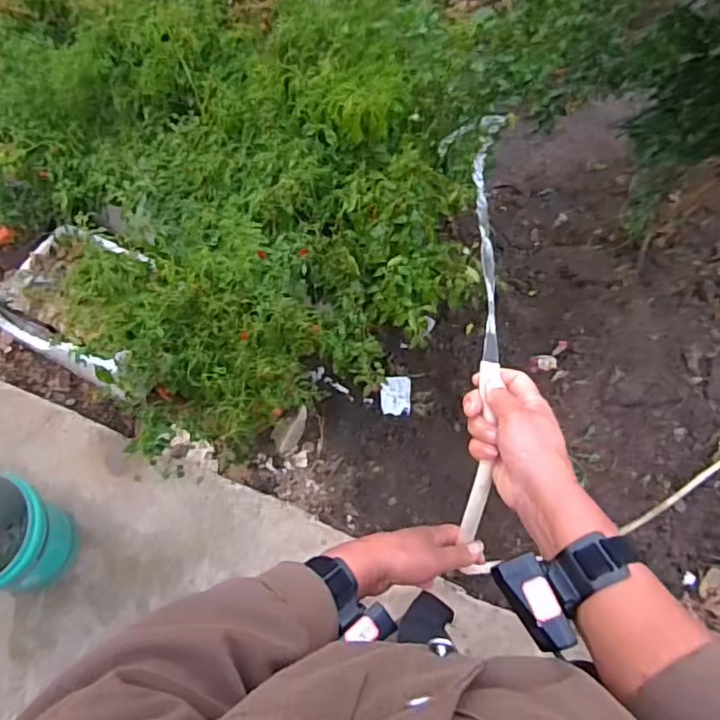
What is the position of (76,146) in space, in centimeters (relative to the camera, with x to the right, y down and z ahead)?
(-89.3, -66.8, 172.5)

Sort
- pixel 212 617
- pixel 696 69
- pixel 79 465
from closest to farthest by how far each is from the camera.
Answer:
1. pixel 212 617
2. pixel 696 69
3. pixel 79 465

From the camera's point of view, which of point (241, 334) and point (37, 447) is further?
point (37, 447)

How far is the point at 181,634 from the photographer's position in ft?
1.295

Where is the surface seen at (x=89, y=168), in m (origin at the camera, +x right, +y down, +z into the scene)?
(-0.862, -0.606, 1.751)

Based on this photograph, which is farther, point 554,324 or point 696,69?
point 554,324

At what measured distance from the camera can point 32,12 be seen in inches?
77.58

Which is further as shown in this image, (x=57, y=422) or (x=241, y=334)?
(x=57, y=422)

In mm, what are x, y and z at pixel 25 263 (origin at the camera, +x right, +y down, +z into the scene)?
(-1122, -324, 1830)

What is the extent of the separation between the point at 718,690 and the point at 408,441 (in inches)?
56.11

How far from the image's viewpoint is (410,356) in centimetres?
194.2

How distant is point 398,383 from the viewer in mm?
1881

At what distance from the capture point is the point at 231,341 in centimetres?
135.9

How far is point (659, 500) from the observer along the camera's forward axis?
5.327 ft

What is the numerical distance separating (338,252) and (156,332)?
1.699ft

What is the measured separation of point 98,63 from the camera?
1.828 m

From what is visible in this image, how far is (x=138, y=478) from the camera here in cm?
152.3

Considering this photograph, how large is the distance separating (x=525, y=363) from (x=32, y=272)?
1.595 meters

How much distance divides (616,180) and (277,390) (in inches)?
66.78

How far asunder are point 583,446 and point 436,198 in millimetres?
805

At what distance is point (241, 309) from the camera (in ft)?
4.544

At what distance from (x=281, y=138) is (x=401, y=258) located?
0.462 metres

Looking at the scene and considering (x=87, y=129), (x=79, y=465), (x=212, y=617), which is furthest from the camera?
(x=87, y=129)
